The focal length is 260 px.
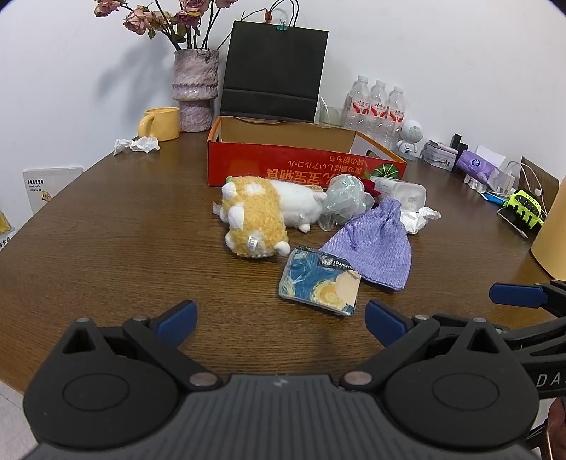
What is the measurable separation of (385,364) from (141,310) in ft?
0.628

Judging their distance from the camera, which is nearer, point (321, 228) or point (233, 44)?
point (321, 228)

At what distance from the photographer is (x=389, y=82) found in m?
0.696

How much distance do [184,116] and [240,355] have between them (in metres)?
0.666

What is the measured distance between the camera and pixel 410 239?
13.34 inches

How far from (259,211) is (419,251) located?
22.0 centimetres

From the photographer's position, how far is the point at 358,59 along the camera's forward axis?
656mm

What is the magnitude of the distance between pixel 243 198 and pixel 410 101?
30.92 inches

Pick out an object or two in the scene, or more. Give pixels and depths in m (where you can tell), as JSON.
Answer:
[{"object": "crumpled clear wrapper", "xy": [345, 202]}, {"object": "yellow-and-white plush toy", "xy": [262, 216], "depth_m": 0.236}, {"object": "blue painted packet", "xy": [320, 281], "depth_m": 0.220}]

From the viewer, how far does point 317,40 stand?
0.537 m

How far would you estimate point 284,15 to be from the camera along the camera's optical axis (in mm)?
572

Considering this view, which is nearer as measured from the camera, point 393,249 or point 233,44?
point 393,249

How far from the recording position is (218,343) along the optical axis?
0.585 ft

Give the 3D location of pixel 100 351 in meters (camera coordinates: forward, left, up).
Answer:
(0.062, 0.056, -0.035)

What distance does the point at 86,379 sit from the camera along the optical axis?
46mm

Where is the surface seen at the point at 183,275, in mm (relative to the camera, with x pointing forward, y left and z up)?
(230, 90, -35)

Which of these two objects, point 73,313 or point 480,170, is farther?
point 480,170

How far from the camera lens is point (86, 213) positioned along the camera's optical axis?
0.287m
